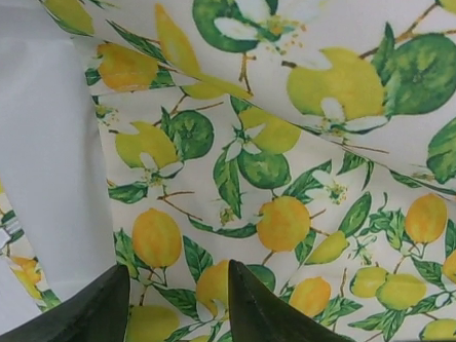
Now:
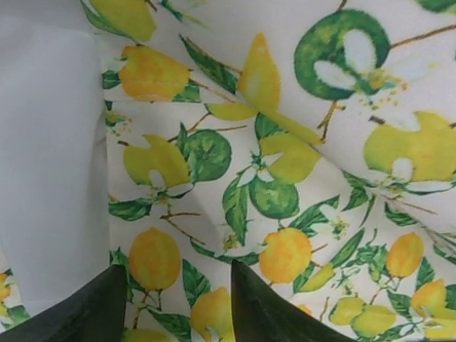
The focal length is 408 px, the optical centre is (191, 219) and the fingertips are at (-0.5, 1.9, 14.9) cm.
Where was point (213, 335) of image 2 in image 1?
[219, 307]
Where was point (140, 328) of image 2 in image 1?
[146, 304]
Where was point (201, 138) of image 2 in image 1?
[183, 118]
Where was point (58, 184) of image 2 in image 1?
[62, 176]
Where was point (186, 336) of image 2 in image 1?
[191, 309]
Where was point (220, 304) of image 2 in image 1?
[224, 277]
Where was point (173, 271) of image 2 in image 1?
[175, 248]
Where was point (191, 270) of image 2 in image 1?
[193, 245]
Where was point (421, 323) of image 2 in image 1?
out of view
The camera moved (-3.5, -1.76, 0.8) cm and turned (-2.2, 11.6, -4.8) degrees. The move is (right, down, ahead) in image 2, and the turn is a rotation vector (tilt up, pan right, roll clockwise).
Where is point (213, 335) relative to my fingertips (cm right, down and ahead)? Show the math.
Same point in image 1: (219, 307)
Lens distortion: small
With the camera's turn undone = (219, 307) rotated by (2.2, -11.6, 4.8) degrees = (129, 290)
Parallax in x = 129 - 213 = -84 px
Pixels from centre = 129 - 191 = -62 px
Depth = (focal length × move right - pixels from centre × move ahead) / parallax = (408 × (-3.5) - (-62) × 0.8) / (-84) = (-1428 - (-49.6)) / (-84) = -1378.4 / (-84) = 16.4 cm
Right of the camera = (x - centre x) × depth / focal length = (213 - 191) × 16.4 / 408 = 0.9 cm
Down from the camera = (y - centre y) × depth / focal length = (335 - 219) × 16.4 / 408 = 4.7 cm
Offset = (right, down, depth) - fingertips = (0.9, 4.7, 16.4) - (-0.5, 1.9, 14.9) = (1.4, 2.8, 1.5) cm
Would closing now pinch that exact spot? no
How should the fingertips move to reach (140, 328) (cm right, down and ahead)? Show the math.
Same point in image 1: (146, 304)
Lens distortion: small
With the camera's turn undone = (146, 304) rotated by (2.2, -11.6, 4.8) degrees = (53, 283)
Parallax in x = 53 - 140 = -87 px
Pixels from centre = 53 - 191 = -138 px
Depth = (focal length × move right - pixels from centre × move ahead) / parallax = (408 × (-3.5) - (-138) × 0.8) / (-87) = (-1428 - (-110.4)) / (-87) = -1317.6 / (-87) = 15.1 cm
Right of the camera = (x - centre x) × depth / focal length = (140 - 191) × 15.1 / 408 = -1.9 cm
Down from the camera = (y - centre y) × depth / focal length = (328 - 219) × 15.1 / 408 = 4.0 cm
Offset = (right, down, depth) - fingertips = (-1.9, 4.0, 15.1) - (-0.5, 1.9, 14.9) = (-1.4, 2.1, 0.2) cm
Would closing now pinch that exact spot? maybe
